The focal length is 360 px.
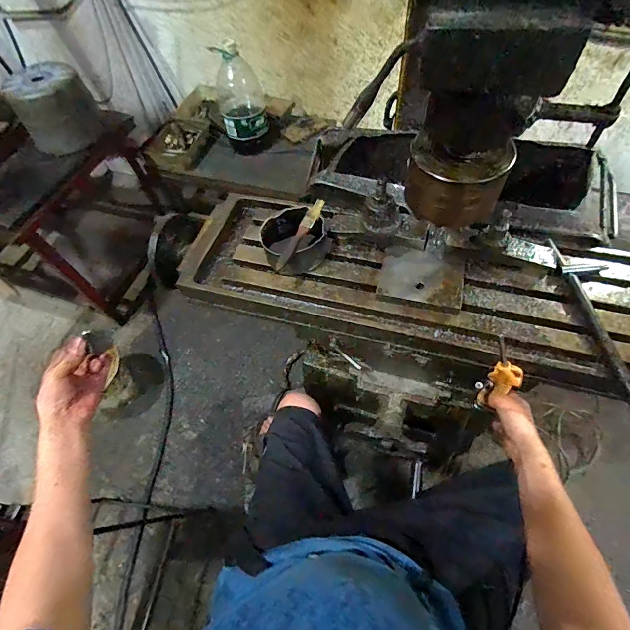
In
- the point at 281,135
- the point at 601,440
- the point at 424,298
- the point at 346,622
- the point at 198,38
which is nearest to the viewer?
the point at 346,622

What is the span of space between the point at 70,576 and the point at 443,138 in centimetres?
61.5

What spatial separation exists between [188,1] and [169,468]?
6.525ft

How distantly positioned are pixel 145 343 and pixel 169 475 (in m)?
0.60

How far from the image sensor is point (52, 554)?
1.185 ft

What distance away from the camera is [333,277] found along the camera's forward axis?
58.8 centimetres

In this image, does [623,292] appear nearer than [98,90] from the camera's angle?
Yes

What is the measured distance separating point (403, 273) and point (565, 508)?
35.9cm

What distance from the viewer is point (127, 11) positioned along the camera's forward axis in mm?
1598

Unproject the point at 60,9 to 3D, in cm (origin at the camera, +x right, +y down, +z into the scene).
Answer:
(-109.3, -131.3, 152.7)

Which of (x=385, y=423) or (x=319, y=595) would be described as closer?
(x=319, y=595)

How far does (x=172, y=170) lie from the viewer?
158.2 cm

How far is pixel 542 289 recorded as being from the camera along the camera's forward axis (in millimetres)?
559

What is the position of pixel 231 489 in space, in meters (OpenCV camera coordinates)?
(-0.299, 0.623, 1.269)

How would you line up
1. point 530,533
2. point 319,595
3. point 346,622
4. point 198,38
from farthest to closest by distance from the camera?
point 198,38 → point 530,533 → point 319,595 → point 346,622

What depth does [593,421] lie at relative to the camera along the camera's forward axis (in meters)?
1.21

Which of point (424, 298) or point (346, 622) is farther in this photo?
point (424, 298)

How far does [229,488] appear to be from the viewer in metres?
1.27

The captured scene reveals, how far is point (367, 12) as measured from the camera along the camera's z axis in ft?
4.46

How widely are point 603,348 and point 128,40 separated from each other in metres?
2.19

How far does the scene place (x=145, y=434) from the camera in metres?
1.40

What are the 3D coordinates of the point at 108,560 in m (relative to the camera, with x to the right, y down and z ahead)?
(-0.685, 0.814, 1.178)

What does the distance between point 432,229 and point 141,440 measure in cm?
132.7
